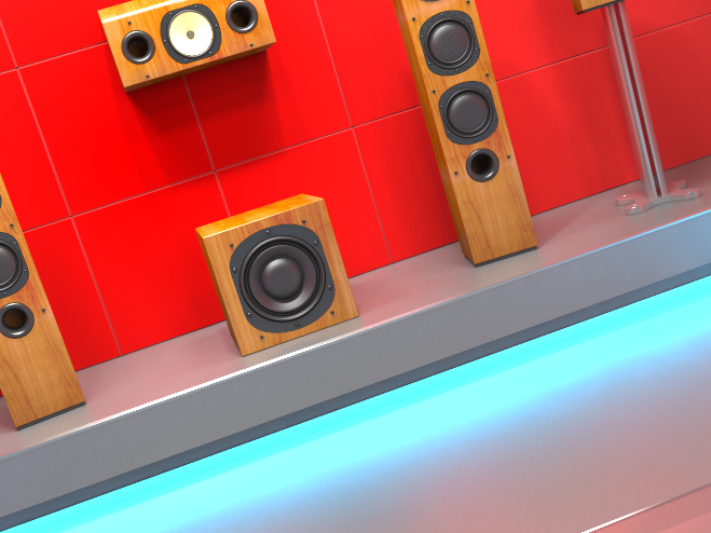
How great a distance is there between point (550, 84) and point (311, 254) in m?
1.27

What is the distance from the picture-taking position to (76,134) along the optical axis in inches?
123

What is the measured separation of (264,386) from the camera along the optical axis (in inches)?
101

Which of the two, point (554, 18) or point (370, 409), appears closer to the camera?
point (370, 409)

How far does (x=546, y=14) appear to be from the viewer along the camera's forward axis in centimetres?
344

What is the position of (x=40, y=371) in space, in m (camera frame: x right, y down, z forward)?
(-0.89, 0.30, 2.66)

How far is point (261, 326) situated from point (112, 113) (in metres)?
0.96

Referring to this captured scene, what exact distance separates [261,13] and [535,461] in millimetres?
1666

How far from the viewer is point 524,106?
347cm

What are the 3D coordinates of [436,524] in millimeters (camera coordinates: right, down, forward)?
(164, 523, 1922)

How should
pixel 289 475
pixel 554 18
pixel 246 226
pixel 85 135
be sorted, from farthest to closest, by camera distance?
pixel 554 18 > pixel 85 135 > pixel 246 226 > pixel 289 475

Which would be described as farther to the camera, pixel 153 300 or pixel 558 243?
pixel 153 300

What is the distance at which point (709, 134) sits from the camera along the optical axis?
364 centimetres

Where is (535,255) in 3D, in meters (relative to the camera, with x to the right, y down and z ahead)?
(0.54, -0.03, 2.88)

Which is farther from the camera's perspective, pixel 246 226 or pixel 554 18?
pixel 554 18

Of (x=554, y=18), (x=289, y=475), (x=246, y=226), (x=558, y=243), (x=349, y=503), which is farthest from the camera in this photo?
(x=554, y=18)

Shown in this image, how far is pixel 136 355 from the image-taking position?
3186 millimetres

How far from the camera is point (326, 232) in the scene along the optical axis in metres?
2.73

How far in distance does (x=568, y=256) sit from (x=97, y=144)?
156 cm

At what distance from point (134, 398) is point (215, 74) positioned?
117 centimetres

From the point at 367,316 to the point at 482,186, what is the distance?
1.79ft

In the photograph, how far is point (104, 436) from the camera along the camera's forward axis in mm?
2479

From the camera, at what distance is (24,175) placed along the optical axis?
3113 millimetres
